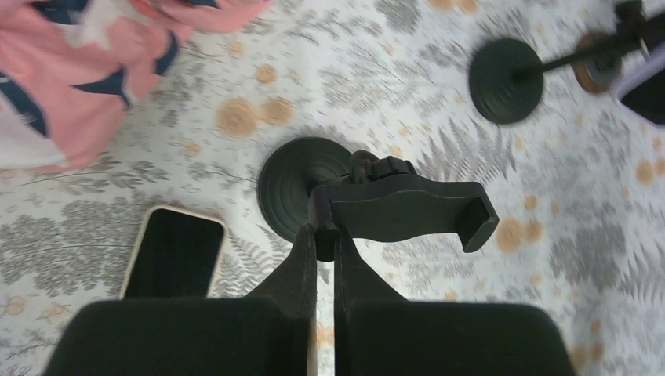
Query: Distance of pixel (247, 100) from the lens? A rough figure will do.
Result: Approximately 34 cm.
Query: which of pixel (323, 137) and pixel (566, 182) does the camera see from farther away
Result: My answer is pixel (566, 182).
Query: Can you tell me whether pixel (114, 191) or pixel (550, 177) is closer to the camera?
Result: Pixel (114, 191) is closest.
